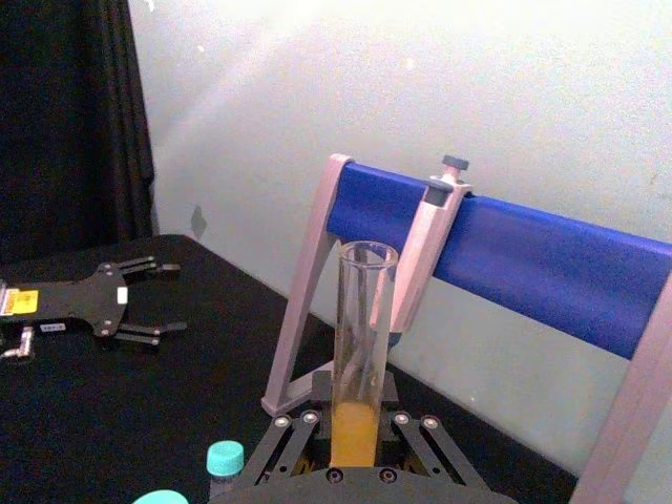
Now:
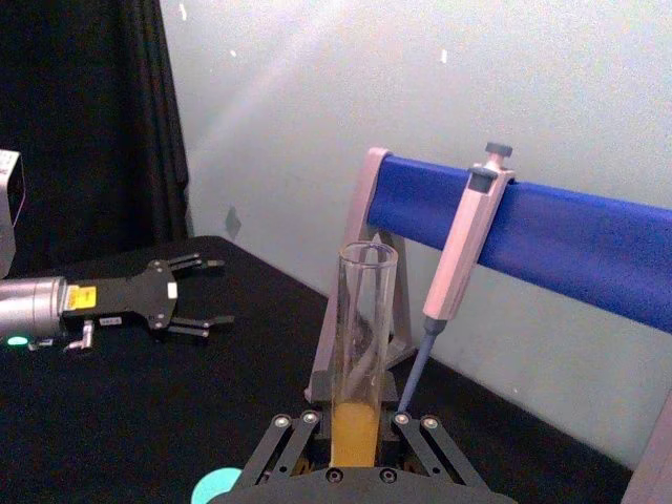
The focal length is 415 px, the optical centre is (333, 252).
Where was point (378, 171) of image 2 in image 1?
[339, 177]
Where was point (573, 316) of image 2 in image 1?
[527, 328]
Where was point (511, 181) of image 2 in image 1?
[468, 194]
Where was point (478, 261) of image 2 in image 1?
[433, 274]
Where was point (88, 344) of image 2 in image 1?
[26, 353]
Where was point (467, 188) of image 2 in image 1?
[423, 200]
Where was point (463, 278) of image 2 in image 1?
[418, 290]
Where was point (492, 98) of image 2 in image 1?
[455, 109]
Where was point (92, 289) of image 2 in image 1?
[34, 293]
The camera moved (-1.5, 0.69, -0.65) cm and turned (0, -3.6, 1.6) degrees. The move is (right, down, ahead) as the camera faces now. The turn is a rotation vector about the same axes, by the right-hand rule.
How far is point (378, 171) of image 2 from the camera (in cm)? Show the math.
Match in image 1: (339, 177)
Lens distortion: small
Corrected for the turn = (339, 177) rotated by (0, 3.6, -1.6) degrees = (363, 176)
Disparity in x = 363 - 378 = -15 px
Pixels from centre = 363 - 333 = 30 px
Depth = (focal length * move right - pixels from centre * move ahead) / disparity = (415 * (-1.5) - 30 * (-0.65)) / (-15) = (-622.5 - (-19.5)) / (-15) = -603 / (-15) = 40.2 cm
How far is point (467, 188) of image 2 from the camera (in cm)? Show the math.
Match in image 1: (423, 200)
Lens distortion: small
Corrected for the turn = (423, 200) rotated by (0, 3.6, -1.6) degrees = (449, 196)
Disparity in x = 449 - 467 = -18 px
Pixels from centre = 449 - 333 = 116 px
Depth = (focal length * move right - pixels from centre * move ahead) / disparity = (415 * (-1.5) - 116 * (-0.65)) / (-18) = (-622.5 - (-75.4)) / (-18) = -547.1 / (-18) = 30.4 cm
